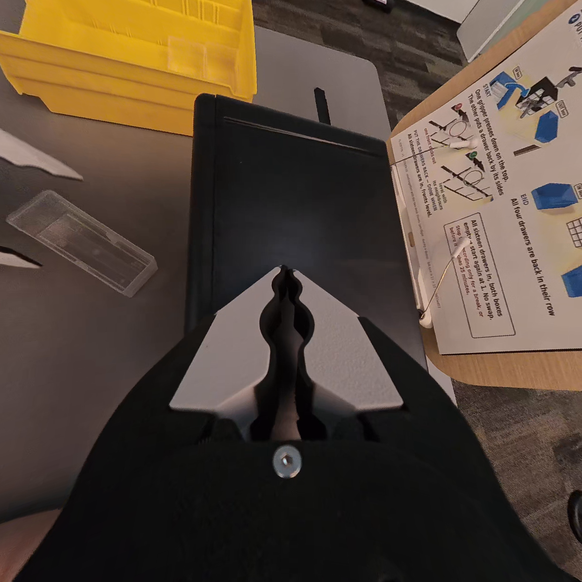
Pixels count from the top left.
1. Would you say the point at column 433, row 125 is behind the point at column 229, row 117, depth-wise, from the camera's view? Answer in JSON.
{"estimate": true}
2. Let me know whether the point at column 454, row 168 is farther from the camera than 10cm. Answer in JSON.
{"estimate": true}
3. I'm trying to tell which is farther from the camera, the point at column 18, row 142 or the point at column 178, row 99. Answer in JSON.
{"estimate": "point at column 178, row 99"}
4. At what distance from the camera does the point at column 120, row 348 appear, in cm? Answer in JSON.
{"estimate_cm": 29.9}
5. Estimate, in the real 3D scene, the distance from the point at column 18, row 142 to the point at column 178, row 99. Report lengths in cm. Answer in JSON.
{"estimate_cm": 20.4}
